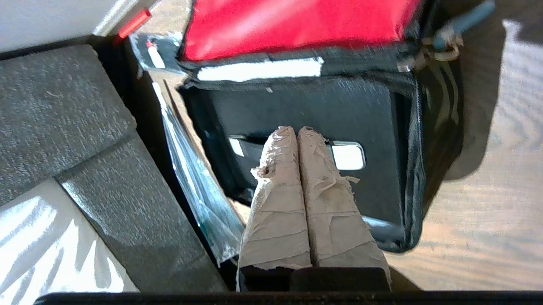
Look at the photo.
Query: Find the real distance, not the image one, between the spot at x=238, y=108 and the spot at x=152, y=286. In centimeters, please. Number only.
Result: 69
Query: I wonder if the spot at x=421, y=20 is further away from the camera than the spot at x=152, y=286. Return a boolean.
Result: False
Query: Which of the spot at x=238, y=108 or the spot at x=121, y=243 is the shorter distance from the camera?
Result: spot at x=238, y=108
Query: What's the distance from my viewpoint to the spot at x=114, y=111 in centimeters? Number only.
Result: 70
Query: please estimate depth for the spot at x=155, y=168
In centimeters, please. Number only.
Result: 79
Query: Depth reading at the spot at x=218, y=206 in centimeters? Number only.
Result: 82
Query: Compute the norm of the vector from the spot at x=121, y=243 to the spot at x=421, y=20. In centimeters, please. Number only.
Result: 81
